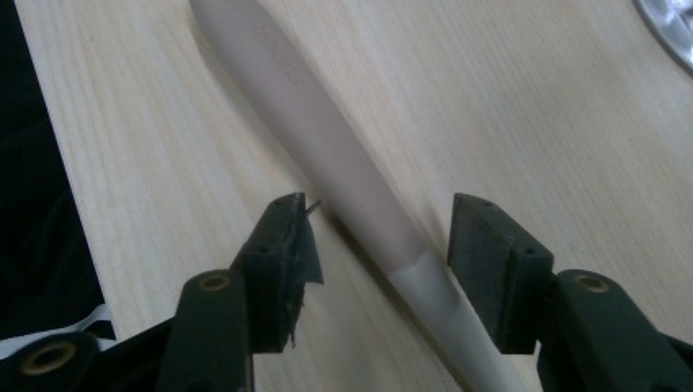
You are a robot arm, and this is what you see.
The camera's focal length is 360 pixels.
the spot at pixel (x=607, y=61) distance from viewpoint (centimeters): 12.7
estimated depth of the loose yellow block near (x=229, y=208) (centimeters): No loose yellow block in view.
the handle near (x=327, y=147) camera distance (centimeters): 11.0
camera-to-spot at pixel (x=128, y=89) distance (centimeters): 12.2
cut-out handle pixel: Cut-out handle not found.
